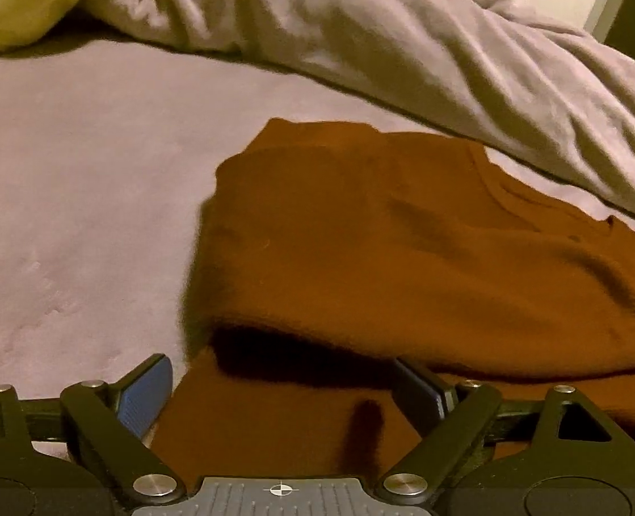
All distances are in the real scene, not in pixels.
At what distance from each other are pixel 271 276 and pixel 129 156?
0.142m

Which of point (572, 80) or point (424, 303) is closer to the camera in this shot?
point (424, 303)

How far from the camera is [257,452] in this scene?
13.6cm

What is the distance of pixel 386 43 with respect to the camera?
0.342 metres

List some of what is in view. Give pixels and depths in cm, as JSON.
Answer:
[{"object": "crumpled lilac duvet", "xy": [391, 20], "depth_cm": 33.7}, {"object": "rust-brown knitted sweater", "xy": [420, 253], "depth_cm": 21.6}]

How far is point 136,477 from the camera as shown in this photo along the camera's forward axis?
59 millimetres

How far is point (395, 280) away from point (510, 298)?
0.069m

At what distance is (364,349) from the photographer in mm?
150

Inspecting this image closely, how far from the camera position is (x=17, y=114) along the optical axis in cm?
23.6

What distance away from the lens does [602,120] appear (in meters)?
0.368

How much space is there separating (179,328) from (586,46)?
53.9 cm

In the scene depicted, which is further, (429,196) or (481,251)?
(429,196)

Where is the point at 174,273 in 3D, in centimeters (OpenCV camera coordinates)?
(-6.6, 0.7, 18.9)

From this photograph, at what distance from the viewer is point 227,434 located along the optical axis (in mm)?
137

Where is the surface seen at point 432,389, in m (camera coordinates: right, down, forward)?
(0.031, 0.035, 0.107)

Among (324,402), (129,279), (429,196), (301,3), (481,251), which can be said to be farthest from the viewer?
(301,3)

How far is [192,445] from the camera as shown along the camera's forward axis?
128 mm

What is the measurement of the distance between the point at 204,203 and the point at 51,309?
0.103 m
